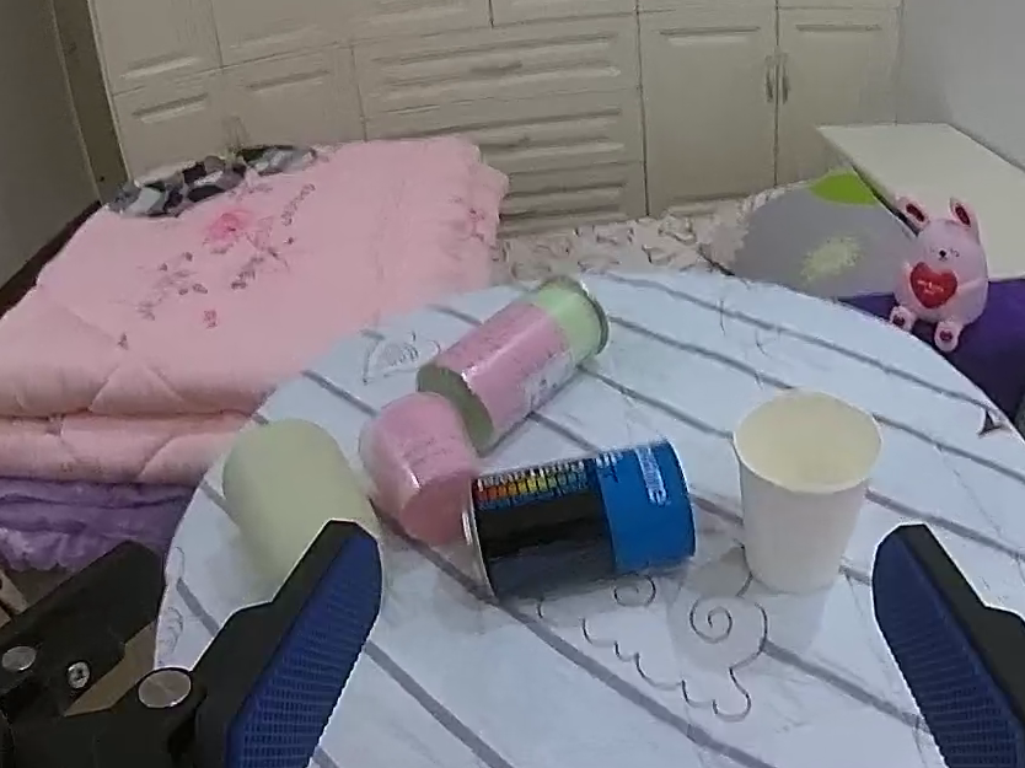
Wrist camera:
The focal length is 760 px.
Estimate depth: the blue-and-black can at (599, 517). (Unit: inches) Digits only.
14.1
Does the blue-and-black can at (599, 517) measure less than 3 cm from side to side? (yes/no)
no
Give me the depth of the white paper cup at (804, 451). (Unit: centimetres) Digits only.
36.8
